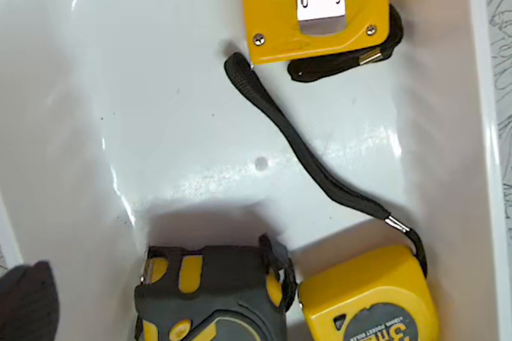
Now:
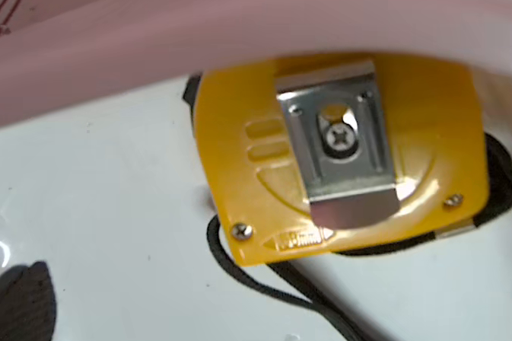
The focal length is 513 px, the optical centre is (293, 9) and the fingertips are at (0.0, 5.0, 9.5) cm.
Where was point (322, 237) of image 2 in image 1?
[304, 42]
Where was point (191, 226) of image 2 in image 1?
[210, 69]
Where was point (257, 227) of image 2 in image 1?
[268, 36]
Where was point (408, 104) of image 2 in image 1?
out of view
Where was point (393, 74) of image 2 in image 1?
out of view
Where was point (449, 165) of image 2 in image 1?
[371, 6]
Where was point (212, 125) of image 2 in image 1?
out of view
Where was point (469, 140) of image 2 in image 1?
out of view
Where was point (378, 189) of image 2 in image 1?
[335, 15]
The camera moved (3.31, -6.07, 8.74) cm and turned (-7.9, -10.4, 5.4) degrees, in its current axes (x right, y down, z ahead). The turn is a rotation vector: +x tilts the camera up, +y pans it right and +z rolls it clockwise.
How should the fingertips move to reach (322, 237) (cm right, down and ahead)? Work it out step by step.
Match in image 1: (304, 42)
Lens distortion: small
Without the rotation = (304, 42) rotated by (7.9, 10.4, -5.4) degrees = (398, -35)
Disparity in y = -35 - 237 = -272 px
Pixels from centre = -35 - 9 = -44 px
Depth = (focal length * move down - pixels from centre * move ahead) / disparity = (513 * (-6.07) - (-44) * 8.74) / (-272) = (-3113.91 - (-384.56)) / (-272) = -2729.35 / (-272) = 10.0 cm
Right of the camera ~ 0.6 cm
Down from the camera ~ 4.2 cm
Offset = (right, down, depth) - fingertips = (0.6, 4.2, 10.0) - (0.0, 5.0, 9.5) = (0.6, -0.8, 0.5) cm
Between the fingers? maybe
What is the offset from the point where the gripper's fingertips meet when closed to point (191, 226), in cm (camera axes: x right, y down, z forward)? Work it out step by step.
Match in image 1: (210, 69)
Lens distortion: small
Without the rotation = (210, 69) rotated by (7.9, 10.4, -5.4) degrees = (307, 1)
Disparity in y = 1 - 226 = -225 px
Pixels from centre = 1 - 9 = -8 px
Depth = (focal length * move down - pixels from centre * move ahead) / disparity = (513 * (-6.07) - (-8) * 8.74) / (-225) = (-3113.91 - (-69.92)) / (-225) = -3043.99 / (-225) = 13.5 cm
Right of the camera ~ -2.7 cm
Down from the camera ~ 5.3 cm
Offset = (right, down, depth) - fingertips = (-2.7, 5.3, 13.5) - (0.0, 5.0, 9.5) = (-2.7, 0.3, 4.0) cm
Between the fingers? no
